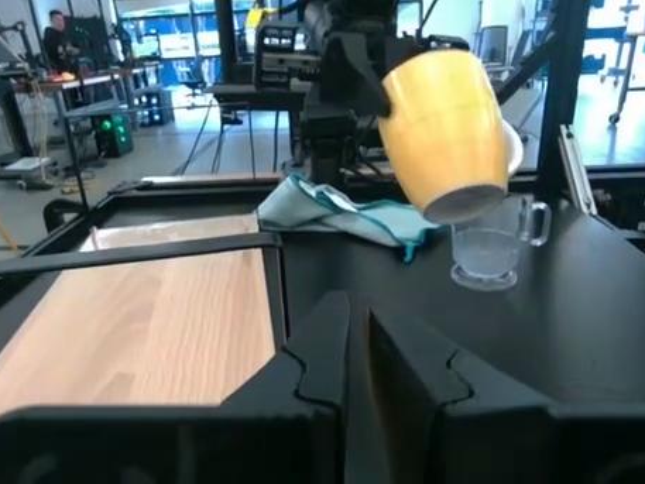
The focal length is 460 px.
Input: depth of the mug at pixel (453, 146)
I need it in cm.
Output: Around 29.9 cm.
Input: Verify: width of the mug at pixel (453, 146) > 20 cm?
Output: No
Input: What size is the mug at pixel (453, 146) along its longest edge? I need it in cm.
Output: I'd put the mug at pixel (453, 146) at 12.1 cm.
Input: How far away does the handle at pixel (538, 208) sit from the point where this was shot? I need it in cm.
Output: The depth is 44.4 cm.
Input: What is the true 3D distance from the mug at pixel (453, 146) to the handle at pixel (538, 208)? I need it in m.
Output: I get 0.195 m.
